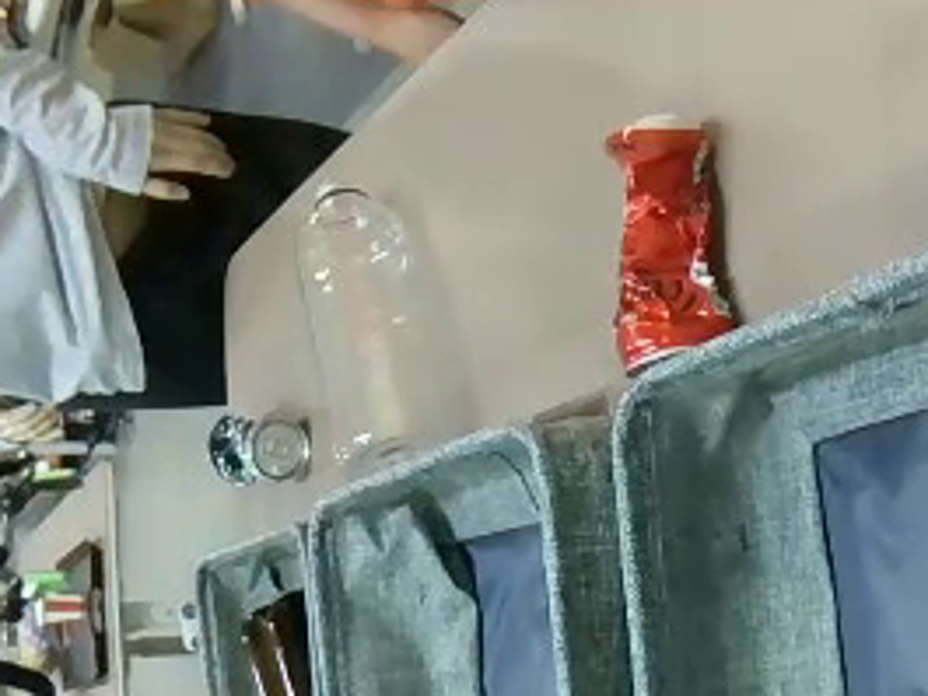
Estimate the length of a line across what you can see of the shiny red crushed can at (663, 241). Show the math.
True span ≈ 4.6 cm
Opposite edges: (623, 248), (717, 233)
Span in the image = √((717 - 623)² + (248 - 233)²) = 95 px
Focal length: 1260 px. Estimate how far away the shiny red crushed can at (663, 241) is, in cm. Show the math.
Distance from the camera = focal length · true span / span in the image = 1260 · 4.6 / 95 = 61.0 cm
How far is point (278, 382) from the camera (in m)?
1.146
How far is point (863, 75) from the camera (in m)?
0.524
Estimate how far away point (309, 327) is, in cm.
108.0
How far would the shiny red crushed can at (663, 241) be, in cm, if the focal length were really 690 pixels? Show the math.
Distance from the camera = focal length · true span / span in the image = 690 · 4.6 / 95 = 33.4 cm
